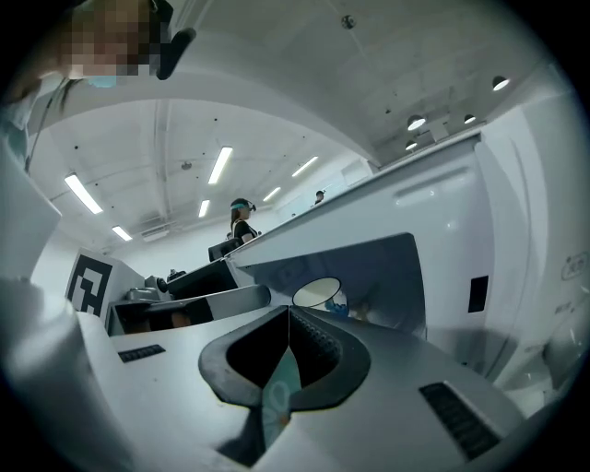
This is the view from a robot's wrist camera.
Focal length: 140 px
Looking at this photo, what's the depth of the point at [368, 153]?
It's 334.5 centimeters away.
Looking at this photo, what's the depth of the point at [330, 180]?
It's 475.3 centimeters away.
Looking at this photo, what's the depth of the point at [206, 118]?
It's 183.7 centimeters away.
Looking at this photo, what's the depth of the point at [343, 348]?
It's 5.2 centimeters away.
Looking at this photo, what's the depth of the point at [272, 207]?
It's 570.4 centimeters away.
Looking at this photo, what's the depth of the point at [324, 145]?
It's 427.5 centimeters away.
